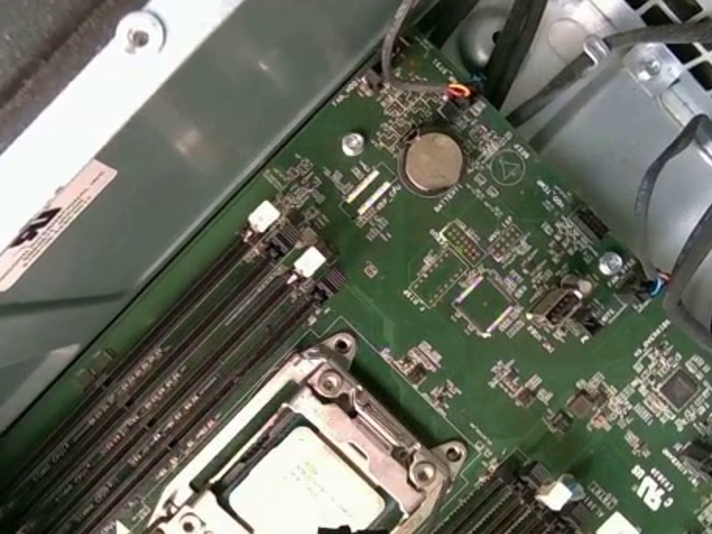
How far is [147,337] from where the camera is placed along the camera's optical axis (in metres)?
0.206

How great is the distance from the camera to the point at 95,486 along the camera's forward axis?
8.07 inches

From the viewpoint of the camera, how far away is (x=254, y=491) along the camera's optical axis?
0.203 m

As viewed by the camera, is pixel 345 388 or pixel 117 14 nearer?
pixel 117 14

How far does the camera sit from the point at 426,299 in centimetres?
21.8

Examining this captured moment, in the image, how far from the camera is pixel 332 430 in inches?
8.15

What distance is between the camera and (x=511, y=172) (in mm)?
222

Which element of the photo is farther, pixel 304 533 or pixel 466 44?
pixel 466 44

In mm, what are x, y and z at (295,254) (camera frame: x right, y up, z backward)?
(-21, 4, -207)

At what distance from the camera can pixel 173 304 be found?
0.208 m

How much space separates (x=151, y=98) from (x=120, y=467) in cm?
17.5

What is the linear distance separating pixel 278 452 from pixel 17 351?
0.092 meters

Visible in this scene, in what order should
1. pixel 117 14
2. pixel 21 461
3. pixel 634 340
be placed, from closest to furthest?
pixel 117 14 → pixel 21 461 → pixel 634 340

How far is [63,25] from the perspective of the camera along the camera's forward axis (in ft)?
0.206

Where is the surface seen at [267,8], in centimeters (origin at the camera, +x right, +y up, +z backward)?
(-1.6, 4.6, -11.2)

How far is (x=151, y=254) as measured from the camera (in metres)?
0.188

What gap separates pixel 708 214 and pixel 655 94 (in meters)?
0.088

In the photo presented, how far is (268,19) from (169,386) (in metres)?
0.135

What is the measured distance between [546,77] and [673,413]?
133 mm

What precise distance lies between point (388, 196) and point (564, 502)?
119 mm

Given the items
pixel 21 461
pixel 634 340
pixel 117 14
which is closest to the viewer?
pixel 117 14

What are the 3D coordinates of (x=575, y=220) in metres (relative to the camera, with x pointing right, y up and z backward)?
(0.077, 0.016, -0.224)

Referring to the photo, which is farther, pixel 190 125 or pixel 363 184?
pixel 363 184
